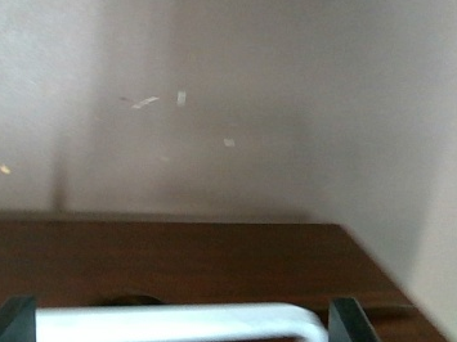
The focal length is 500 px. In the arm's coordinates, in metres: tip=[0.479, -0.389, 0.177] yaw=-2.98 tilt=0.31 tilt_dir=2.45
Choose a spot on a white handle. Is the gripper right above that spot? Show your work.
White handle: pixel (115, 327)
Spot straight below the gripper: (142, 130)
Error right in the picture ~ -0.024 m
Error up in the picture ~ -0.031 m
Picture right, in the arm's axes = (cos(yaw), sin(yaw)) = (cos(-2.98), sin(-2.98)) = (-0.987, -0.161)
Picture up, in the arm's axes = (-sin(yaw), cos(yaw)) = (0.161, -0.987)
Move = error right * picture right + error up * picture up = -0.024 * (-0.987, -0.161) + (-0.031) * (0.161, -0.987) = (0.019, 0.034) m
Goal = tip + move = (0.479, -0.389) + (0.019, 0.034) = (0.498, -0.355) m
Length of the move = sqrt(0.019**2 + 0.034**2) = 0.039 m
Lined up (within 0.02 m)? 0.039 >= 0.02, so no
